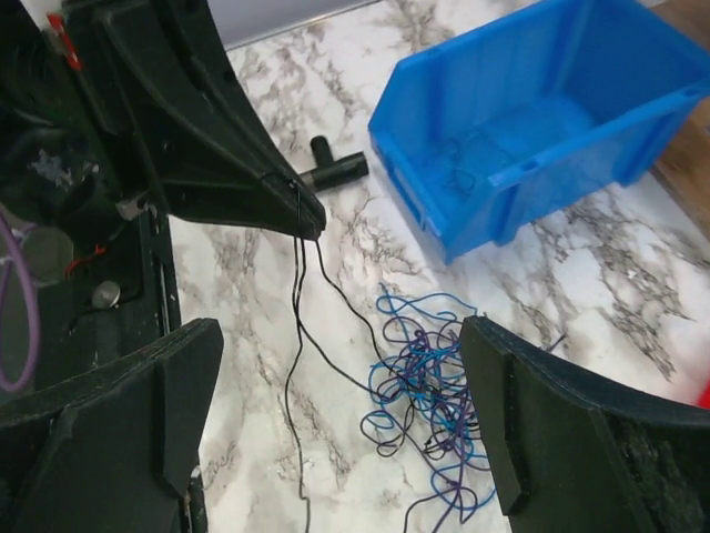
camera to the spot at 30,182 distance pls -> The spot at 30,182 sits about 34.8cm away.
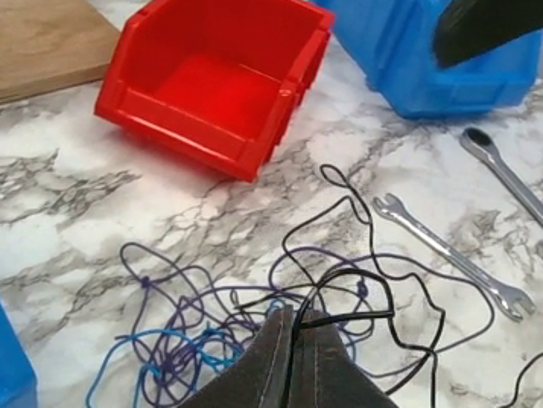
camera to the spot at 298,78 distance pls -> The spot at 298,78 sits about 42.8cm away.
